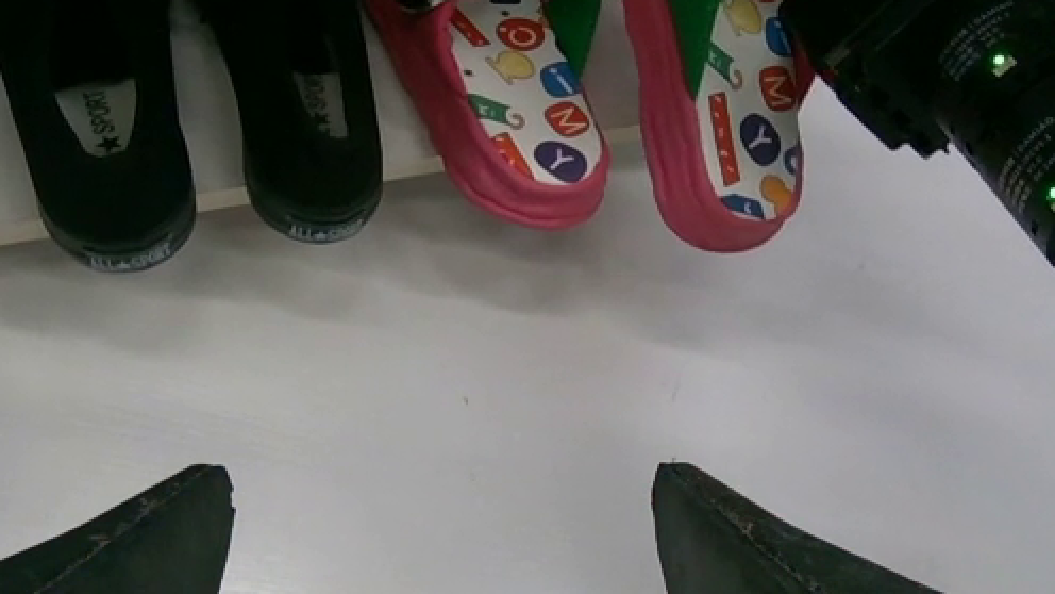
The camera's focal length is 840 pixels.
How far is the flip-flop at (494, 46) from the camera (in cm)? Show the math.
Physical size ≈ 10.7 cm
Edge pixels: (389, 50), (591, 44)
Size in pixels = √((591 - 389)² + (50 - 44)²) = 202 px
Distance from the camera = focal length · physical size / size in pixels = 840 · 10.7 / 202 = 44.5 cm
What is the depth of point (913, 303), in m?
0.571
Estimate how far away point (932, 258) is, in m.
0.593
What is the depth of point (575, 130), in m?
0.422
